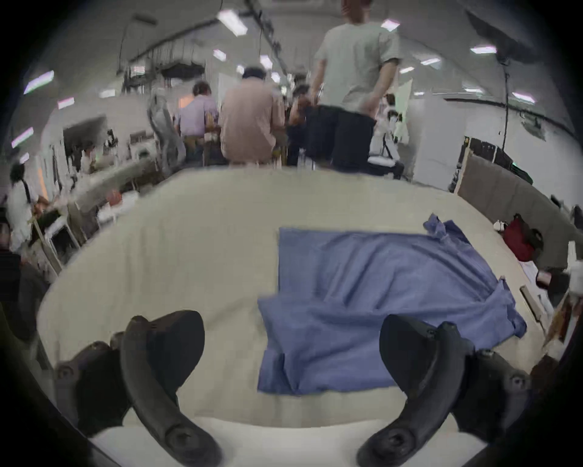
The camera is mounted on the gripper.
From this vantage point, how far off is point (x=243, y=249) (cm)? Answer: 37.3cm
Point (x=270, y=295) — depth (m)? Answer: 0.275m
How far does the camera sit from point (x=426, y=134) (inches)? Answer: 83.3in
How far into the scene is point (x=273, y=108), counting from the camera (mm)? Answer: 1121mm
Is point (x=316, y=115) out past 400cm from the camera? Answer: no
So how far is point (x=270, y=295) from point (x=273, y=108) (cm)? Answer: 137.8cm
